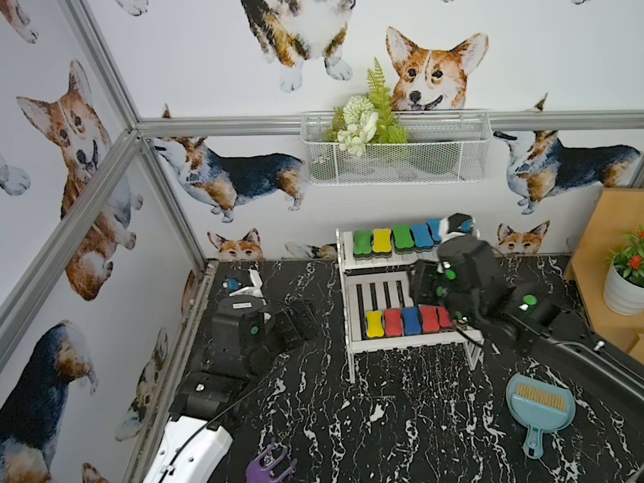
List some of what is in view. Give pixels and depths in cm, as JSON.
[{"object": "artificial fern and flowers", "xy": [362, 122], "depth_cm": 80.5}, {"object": "purple pink garden fork", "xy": [260, 475], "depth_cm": 85.2}]
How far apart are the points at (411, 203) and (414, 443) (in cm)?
60.9
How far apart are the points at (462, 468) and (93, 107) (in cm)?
102.4
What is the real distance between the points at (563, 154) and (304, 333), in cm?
78.3
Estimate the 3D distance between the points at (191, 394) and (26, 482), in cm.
39.4
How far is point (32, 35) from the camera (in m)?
0.69
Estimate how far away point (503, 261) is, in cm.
124.6
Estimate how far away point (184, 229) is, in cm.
114.4
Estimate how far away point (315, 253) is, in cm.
127.3
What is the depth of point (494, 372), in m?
1.00
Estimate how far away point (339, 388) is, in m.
0.98
